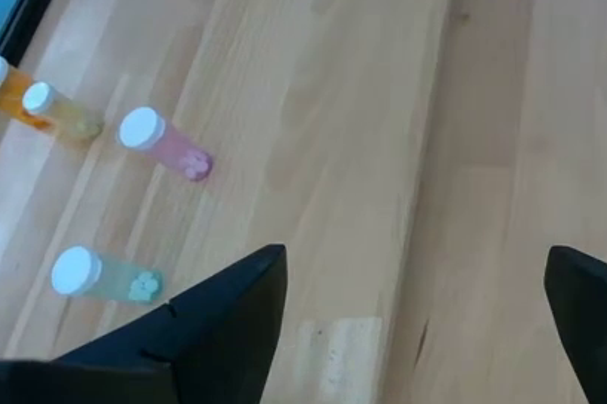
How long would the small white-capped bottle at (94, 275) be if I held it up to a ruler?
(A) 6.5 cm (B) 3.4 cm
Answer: (A)
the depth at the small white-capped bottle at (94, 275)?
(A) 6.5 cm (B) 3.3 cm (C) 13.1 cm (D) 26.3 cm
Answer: (D)
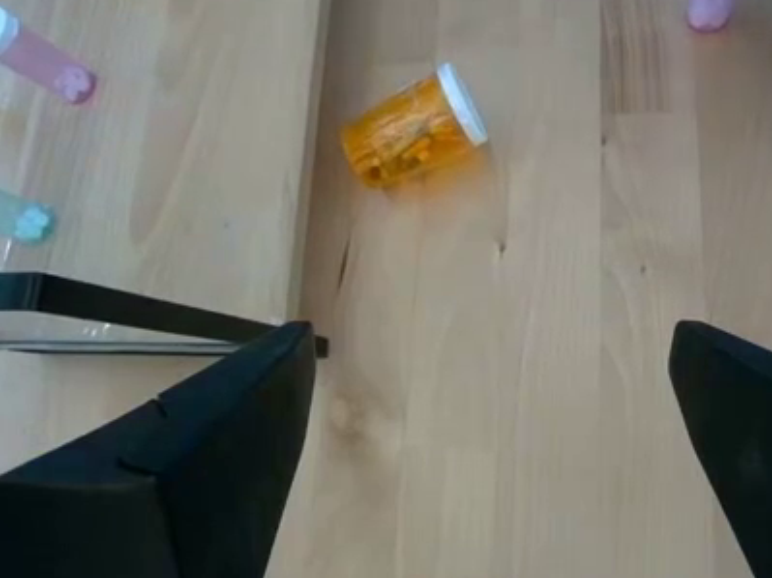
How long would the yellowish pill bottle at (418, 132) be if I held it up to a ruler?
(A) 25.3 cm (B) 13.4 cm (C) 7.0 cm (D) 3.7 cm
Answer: (C)
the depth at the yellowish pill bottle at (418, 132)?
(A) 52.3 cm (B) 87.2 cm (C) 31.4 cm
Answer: (C)
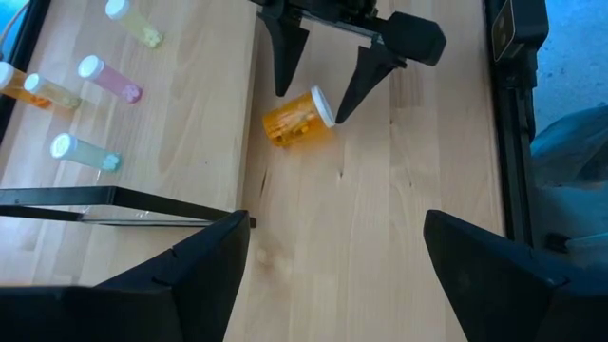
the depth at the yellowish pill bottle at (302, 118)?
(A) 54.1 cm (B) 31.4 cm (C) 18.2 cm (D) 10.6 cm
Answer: (B)
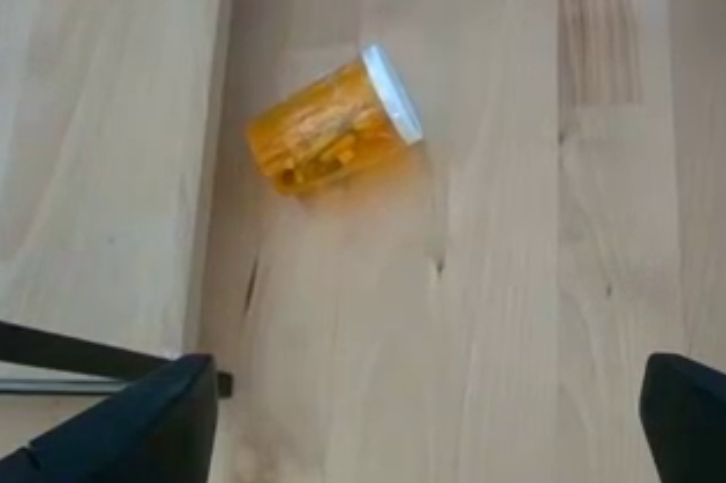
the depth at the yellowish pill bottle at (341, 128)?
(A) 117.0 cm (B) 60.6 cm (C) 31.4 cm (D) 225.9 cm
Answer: (C)
